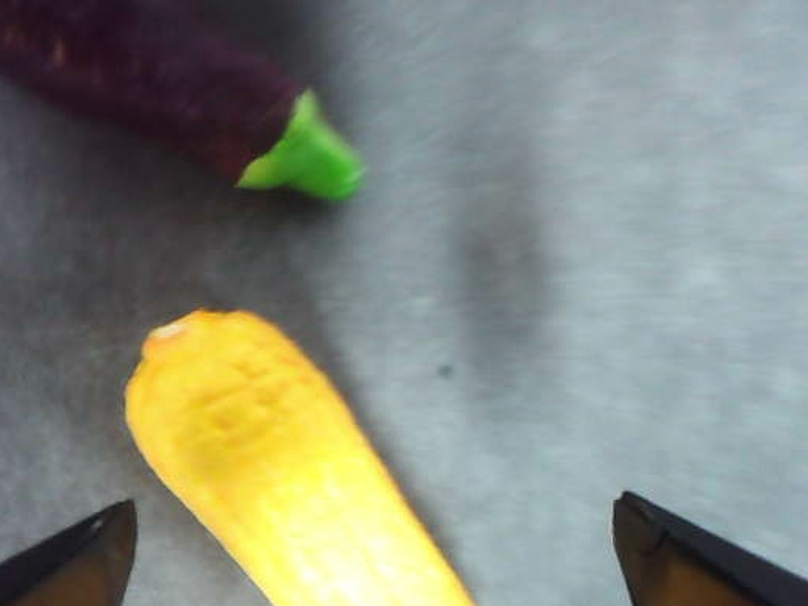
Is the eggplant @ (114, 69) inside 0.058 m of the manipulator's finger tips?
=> no
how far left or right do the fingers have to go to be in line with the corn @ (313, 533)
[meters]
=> The left-right offset of the corn @ (313, 533) with respect to the end effector is 0.014 m left.
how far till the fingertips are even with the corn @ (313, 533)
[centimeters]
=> Depth-wise, along the approach, the corn @ (313, 533) lies in front of the fingers by 1.7 cm.
